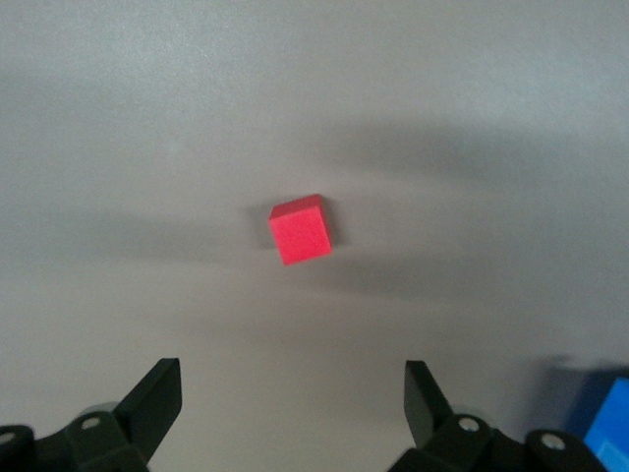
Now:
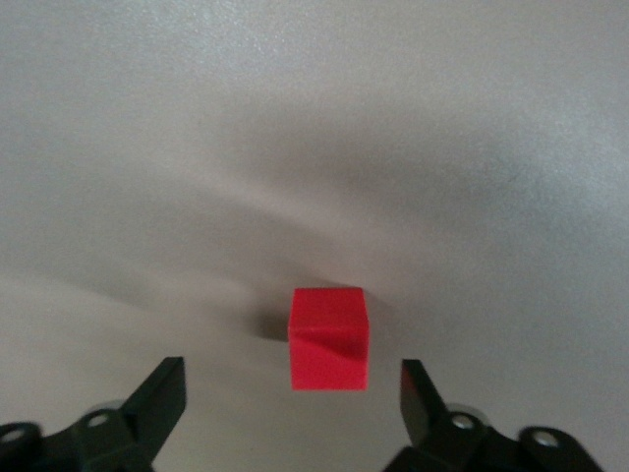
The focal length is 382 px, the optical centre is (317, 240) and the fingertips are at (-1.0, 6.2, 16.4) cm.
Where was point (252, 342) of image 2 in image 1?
[246, 258]
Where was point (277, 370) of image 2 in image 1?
[270, 272]
